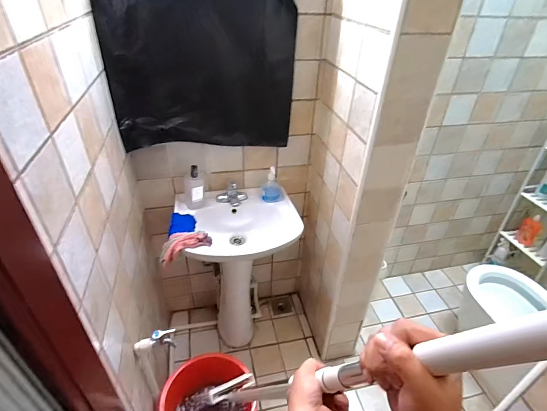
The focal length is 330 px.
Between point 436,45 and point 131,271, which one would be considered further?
point 131,271

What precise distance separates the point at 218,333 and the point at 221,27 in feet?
4.771

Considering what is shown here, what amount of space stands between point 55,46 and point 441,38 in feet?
2.997

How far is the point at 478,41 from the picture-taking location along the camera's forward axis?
1.397 metres

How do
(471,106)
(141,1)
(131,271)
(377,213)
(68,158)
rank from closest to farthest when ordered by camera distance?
(68,158), (141,1), (131,271), (377,213), (471,106)

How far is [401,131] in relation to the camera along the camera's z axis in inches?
40.14

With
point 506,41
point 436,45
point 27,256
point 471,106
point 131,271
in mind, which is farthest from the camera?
point 471,106

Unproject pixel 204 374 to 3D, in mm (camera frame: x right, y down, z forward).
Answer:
(-283, 693, 1342)

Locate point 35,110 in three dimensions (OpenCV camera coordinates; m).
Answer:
(-0.409, -0.164, 0.563)

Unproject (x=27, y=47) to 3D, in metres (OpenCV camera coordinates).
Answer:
(-0.426, -0.274, 0.568)

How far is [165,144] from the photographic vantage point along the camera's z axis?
4.293ft

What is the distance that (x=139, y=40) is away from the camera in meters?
1.013

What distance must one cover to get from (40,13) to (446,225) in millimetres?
2170

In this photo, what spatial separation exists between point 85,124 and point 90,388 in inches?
24.94

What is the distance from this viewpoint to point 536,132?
1.780 m

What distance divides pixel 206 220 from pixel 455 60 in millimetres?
1285

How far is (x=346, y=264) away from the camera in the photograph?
1281 millimetres

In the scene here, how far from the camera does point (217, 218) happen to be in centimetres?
144.4

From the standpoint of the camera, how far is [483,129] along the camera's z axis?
167.8 centimetres

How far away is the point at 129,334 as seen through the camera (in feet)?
3.335

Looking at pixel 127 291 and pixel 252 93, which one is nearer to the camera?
pixel 127 291

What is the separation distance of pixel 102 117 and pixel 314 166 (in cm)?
88.2

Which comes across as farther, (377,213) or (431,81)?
(377,213)
